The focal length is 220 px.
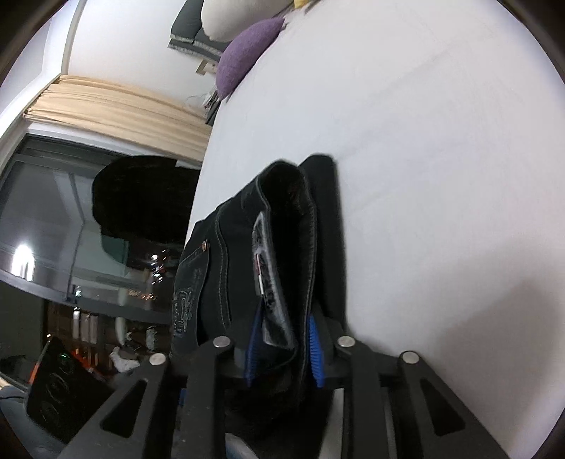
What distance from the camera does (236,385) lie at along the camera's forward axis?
0.209 feet

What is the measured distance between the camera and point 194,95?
5.088 ft

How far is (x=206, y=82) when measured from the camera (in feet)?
4.827

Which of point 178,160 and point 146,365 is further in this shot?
point 178,160

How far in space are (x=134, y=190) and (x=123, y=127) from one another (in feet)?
2.250

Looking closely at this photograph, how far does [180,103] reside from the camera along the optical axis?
1.497m

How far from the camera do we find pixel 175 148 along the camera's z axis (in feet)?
4.575

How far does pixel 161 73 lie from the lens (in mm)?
1240

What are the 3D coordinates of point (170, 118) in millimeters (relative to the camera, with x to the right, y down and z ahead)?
(-911, -985, 1401)

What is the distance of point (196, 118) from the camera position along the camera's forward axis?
5.128ft

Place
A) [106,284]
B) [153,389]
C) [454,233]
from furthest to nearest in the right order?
[106,284] > [454,233] > [153,389]

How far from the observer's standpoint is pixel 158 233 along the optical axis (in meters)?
1.098

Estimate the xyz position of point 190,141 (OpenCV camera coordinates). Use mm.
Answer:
(-729, -780, 1483)

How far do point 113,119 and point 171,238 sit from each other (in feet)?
3.541

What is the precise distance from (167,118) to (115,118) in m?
0.453

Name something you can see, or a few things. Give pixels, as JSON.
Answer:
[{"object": "black pants", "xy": [283, 247]}]

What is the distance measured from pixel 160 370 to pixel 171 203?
1.213 metres

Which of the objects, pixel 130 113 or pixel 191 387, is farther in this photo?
pixel 130 113
